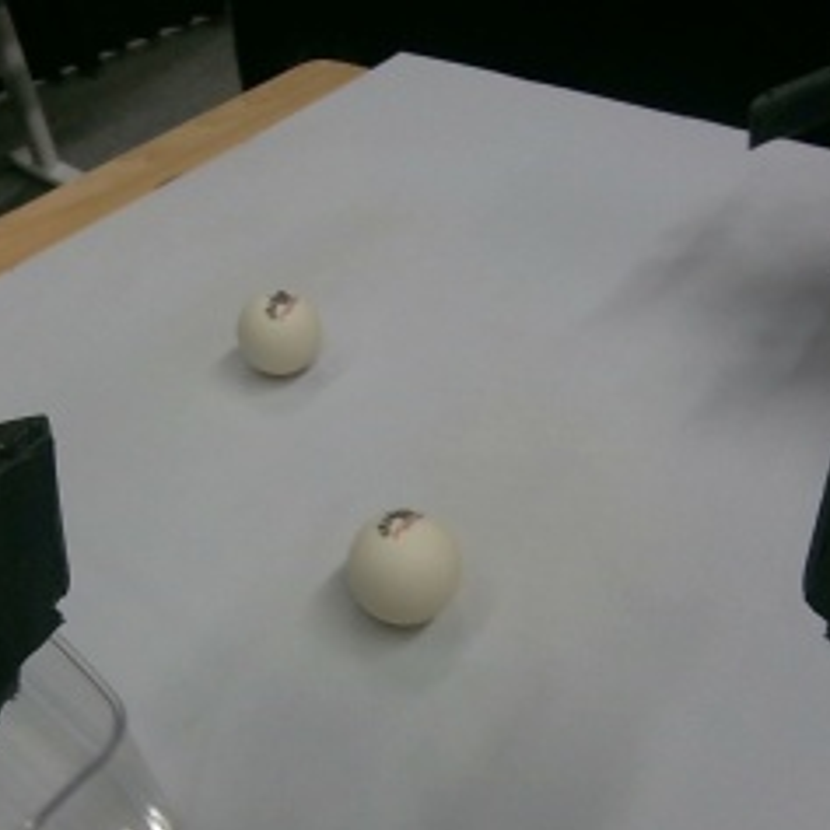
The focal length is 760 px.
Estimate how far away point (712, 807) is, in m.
0.231
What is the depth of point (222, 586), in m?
0.291
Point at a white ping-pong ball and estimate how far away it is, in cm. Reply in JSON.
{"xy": [404, 569], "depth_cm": 25.4}
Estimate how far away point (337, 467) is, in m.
0.332
